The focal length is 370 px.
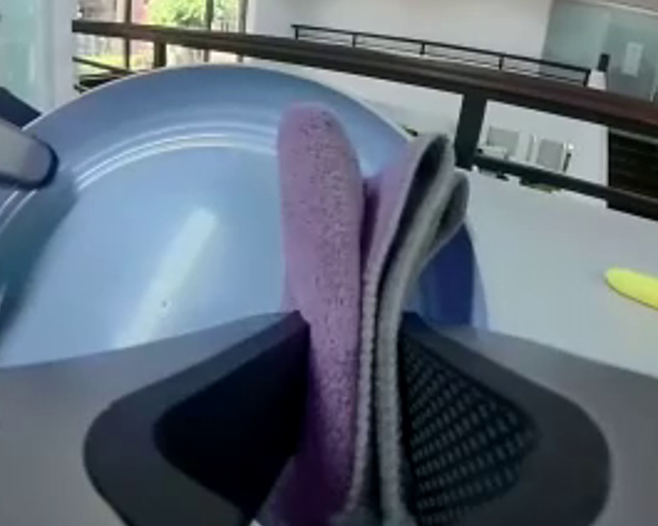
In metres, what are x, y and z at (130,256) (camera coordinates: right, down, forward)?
(-0.106, 0.001, 0.196)

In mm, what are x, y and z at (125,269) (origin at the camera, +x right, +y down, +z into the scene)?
(-108, 8, 195)

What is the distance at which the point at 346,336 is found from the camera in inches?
4.09

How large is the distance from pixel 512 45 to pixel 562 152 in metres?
2.013

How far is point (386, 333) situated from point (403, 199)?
3.9cm

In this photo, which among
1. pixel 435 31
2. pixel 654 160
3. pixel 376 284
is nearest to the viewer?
pixel 376 284

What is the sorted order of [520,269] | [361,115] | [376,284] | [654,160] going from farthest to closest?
[654,160] → [520,269] → [361,115] → [376,284]

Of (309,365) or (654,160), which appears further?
(654,160)

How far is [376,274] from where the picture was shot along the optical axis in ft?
0.346

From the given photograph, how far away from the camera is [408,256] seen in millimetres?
108

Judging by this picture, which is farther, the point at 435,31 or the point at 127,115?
the point at 435,31

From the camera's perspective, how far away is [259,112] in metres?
0.170

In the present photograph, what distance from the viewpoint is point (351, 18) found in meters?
5.911

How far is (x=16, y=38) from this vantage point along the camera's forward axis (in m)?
1.660

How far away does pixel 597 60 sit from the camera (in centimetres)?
473.4

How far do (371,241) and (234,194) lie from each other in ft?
0.309

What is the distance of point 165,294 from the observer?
199 mm

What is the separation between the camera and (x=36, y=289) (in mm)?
183

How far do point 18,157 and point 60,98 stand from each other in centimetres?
228.6

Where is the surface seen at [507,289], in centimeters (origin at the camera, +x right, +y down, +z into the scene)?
(23.6, 4.4, 48.5)

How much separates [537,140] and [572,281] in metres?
5.983

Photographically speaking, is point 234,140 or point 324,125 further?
point 234,140

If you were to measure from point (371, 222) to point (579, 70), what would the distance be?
6.859 metres
